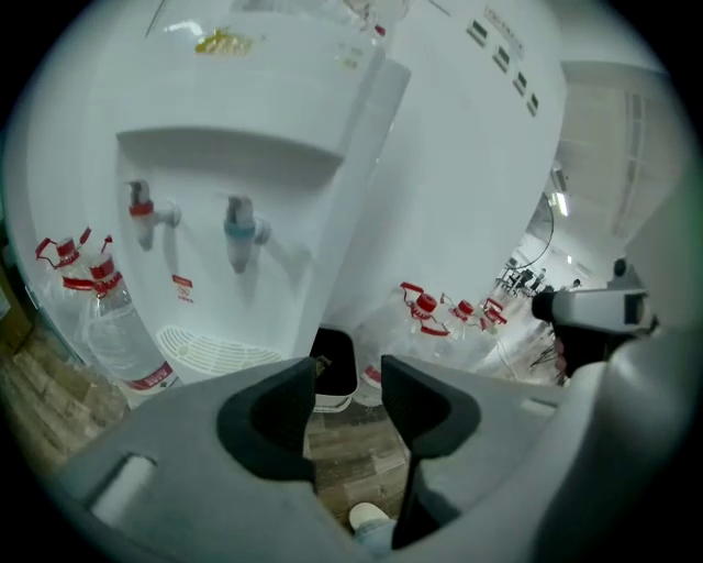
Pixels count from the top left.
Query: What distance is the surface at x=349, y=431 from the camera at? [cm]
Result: roughly 49.1 cm
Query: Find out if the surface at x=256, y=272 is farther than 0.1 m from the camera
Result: yes
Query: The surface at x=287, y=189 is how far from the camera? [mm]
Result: roughly 130 mm
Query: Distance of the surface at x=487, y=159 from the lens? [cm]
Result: roughly 39.2 cm
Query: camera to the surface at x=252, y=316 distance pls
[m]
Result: roughly 0.211 m
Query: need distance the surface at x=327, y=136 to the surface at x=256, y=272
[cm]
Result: roughly 15.7 cm
